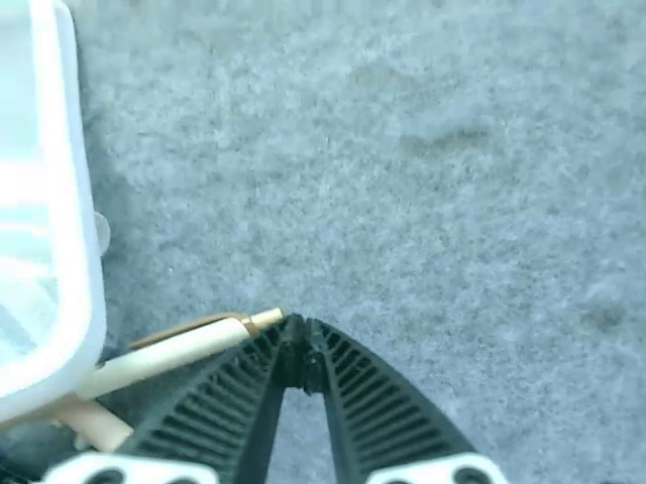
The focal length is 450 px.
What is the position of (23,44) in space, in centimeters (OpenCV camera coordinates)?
(-16.2, -10.3, 23.5)

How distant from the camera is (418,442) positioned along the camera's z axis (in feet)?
0.275

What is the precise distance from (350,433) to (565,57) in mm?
175

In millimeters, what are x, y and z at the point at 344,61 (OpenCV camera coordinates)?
(4, -80, 202)

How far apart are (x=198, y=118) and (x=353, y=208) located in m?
0.085

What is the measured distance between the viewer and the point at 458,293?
16.8 centimetres

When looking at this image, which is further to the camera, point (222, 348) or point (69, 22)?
point (69, 22)

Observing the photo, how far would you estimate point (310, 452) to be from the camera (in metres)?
0.162

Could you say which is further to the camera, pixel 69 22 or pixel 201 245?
pixel 69 22

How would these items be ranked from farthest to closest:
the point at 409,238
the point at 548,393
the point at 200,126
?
the point at 200,126
the point at 409,238
the point at 548,393

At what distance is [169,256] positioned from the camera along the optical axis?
7.50 inches

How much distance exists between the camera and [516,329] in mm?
161

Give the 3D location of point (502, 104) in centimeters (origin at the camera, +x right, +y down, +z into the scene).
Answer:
(6.8, -5.6, 18.5)

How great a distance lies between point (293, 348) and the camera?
11.7 centimetres

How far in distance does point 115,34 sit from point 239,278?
144 millimetres

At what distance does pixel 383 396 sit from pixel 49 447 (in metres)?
0.153

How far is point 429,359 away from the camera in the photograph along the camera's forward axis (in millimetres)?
163

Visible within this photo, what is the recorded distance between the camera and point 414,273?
0.172 metres

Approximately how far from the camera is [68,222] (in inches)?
6.58

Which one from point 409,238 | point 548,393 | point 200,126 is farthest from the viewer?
point 200,126

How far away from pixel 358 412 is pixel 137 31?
0.712 feet

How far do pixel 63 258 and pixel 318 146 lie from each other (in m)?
0.105

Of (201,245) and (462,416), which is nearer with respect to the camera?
(462,416)
